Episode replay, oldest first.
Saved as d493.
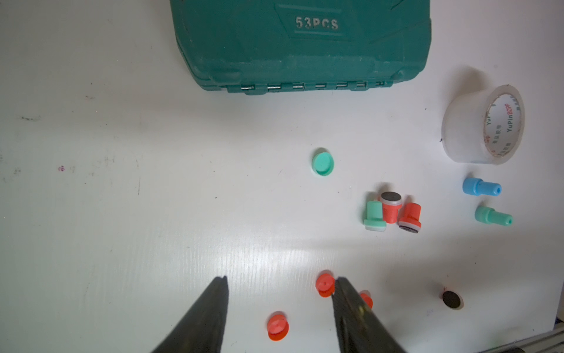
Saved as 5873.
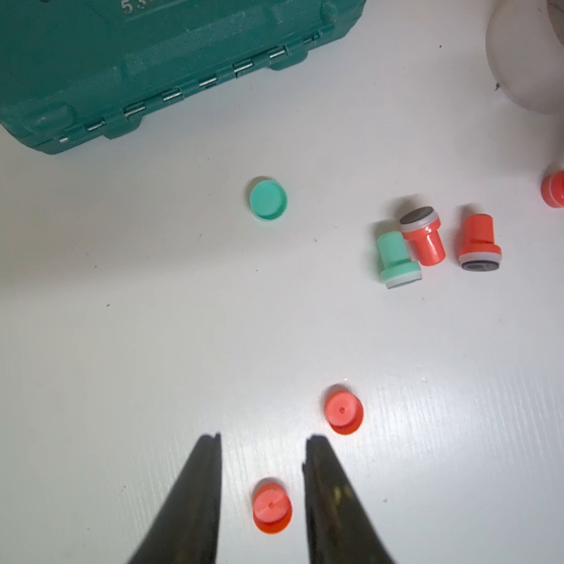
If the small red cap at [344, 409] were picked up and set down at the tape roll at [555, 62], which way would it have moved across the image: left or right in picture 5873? right
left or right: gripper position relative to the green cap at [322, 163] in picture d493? left
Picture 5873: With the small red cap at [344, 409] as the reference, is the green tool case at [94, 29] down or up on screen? up
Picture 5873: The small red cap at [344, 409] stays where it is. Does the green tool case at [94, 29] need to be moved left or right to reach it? right
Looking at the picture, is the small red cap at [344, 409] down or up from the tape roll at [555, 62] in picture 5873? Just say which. down
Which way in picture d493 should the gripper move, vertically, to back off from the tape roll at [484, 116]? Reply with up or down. down
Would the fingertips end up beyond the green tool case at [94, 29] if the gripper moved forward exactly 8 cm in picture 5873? no
